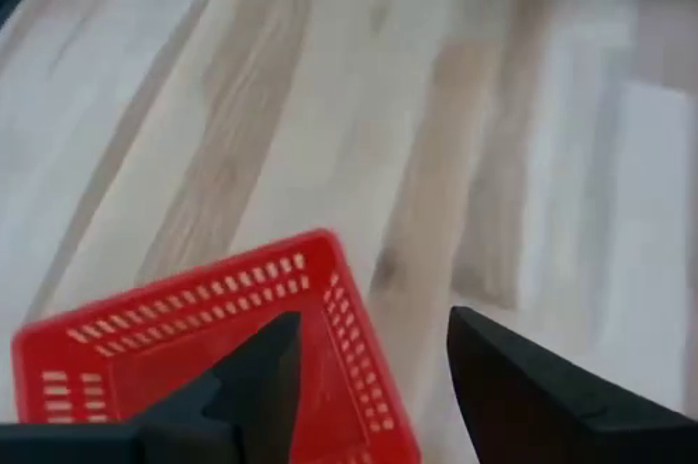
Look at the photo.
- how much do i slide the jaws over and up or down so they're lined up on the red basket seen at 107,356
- The move is 5.0 inches left and 3.3 inches down.
